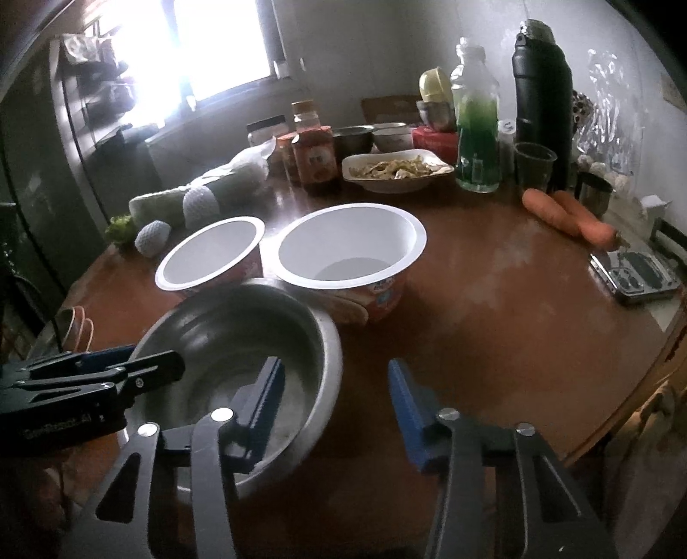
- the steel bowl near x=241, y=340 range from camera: 17.4 cm.
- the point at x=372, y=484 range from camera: 10.8 cm.
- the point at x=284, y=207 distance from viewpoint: 37.3 cm.
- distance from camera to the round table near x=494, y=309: 17.4 cm.
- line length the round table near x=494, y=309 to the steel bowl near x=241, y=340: 18.5 cm.
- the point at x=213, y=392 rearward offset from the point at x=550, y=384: 3.6 cm.
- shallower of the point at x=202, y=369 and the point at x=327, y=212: The point at x=202, y=369.
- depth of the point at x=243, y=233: 23.7 cm.
